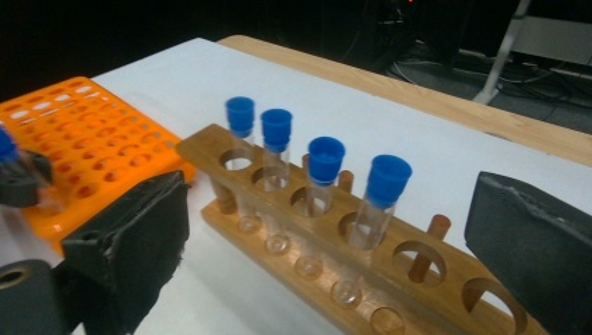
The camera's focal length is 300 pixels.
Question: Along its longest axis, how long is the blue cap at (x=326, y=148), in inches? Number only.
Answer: 0.9

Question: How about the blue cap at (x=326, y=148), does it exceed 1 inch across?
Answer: No

